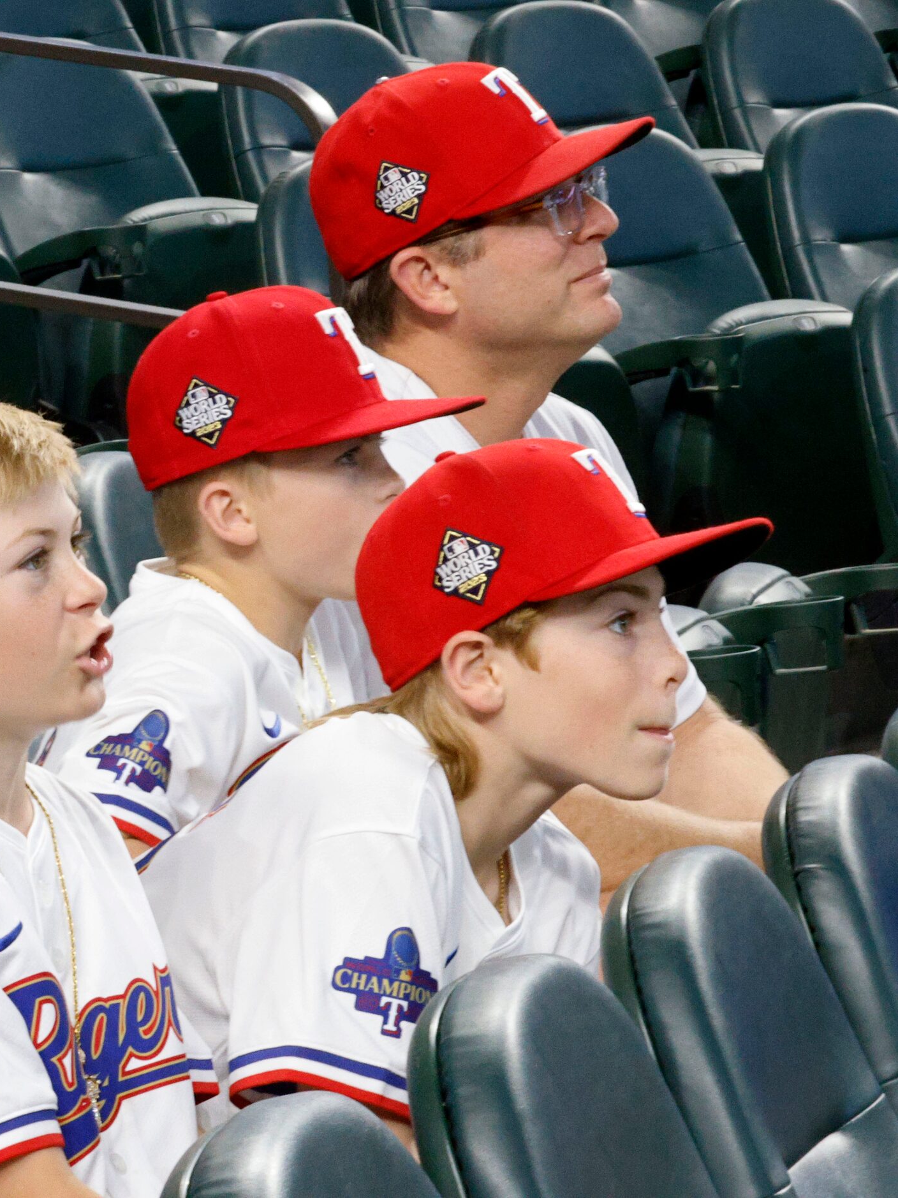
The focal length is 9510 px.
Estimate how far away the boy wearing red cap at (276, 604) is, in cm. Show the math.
Endpoints: (319, 292), (133, 855)
Actual size ≈ 39.2 cm
Size in pixels = √((319 − 133)² + (855 − 292)²) = 593 px
Distance from the camera = focal length × actual size / size in pixels = 9510 × 39.2 / 593 = 628.7 cm
